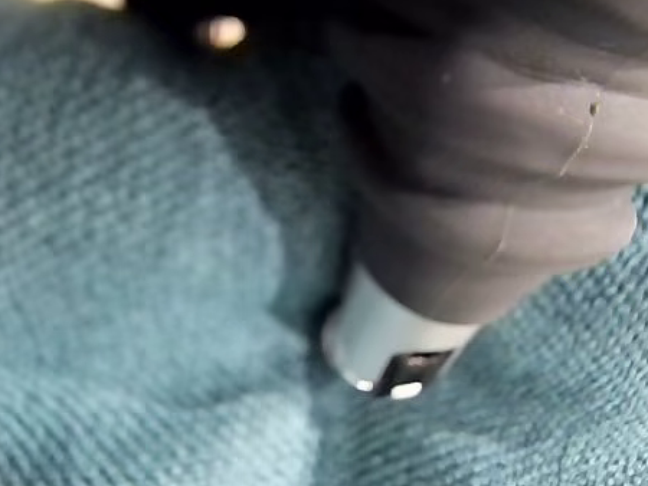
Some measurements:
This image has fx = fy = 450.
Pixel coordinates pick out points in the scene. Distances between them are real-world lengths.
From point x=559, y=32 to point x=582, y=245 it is 2.9 cm.
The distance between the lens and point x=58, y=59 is 8.3 cm.
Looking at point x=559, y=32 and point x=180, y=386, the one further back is point x=180, y=386.
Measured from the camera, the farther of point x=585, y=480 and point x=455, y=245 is point x=585, y=480.
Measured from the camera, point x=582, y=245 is 6.3 cm away.
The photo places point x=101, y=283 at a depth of 9.2 cm.
